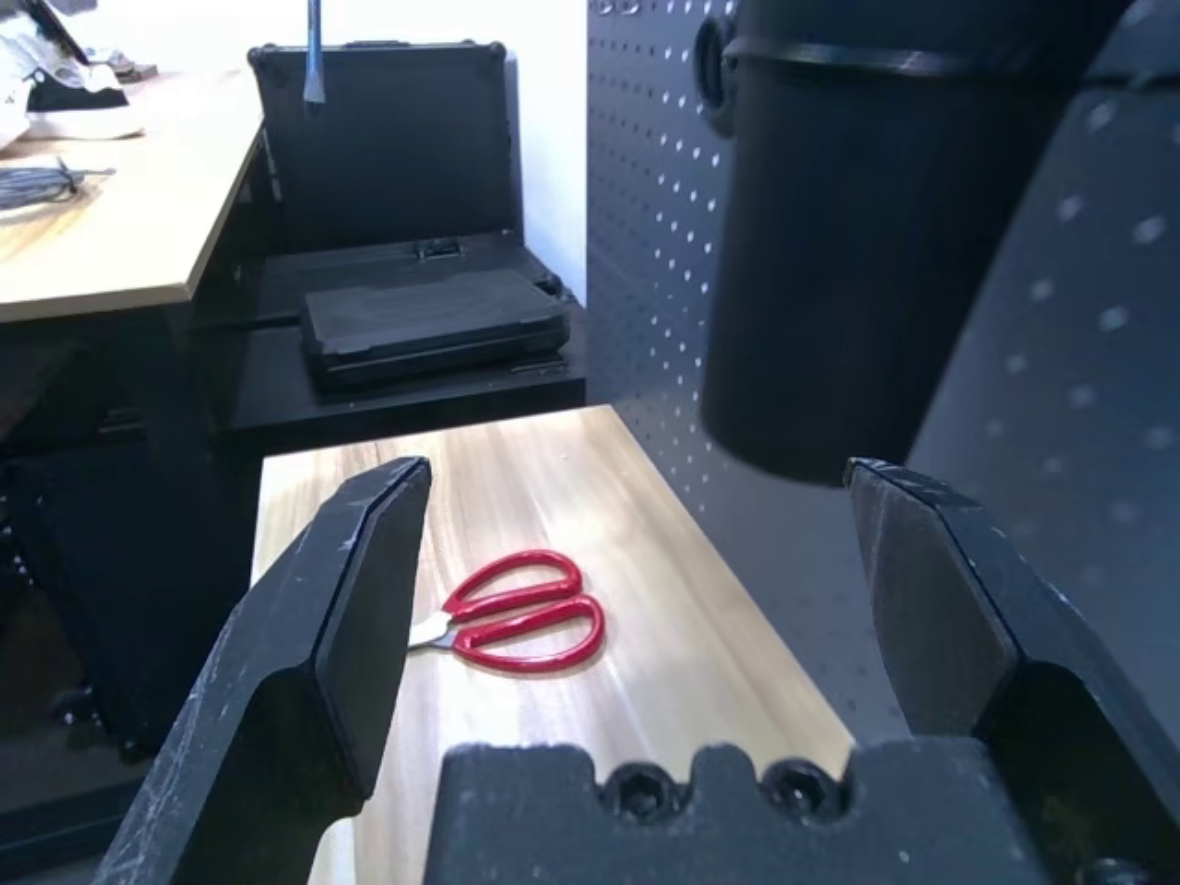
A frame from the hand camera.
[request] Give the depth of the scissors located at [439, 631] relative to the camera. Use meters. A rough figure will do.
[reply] around 0.41 m
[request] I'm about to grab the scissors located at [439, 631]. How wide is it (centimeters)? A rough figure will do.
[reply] around 9 cm
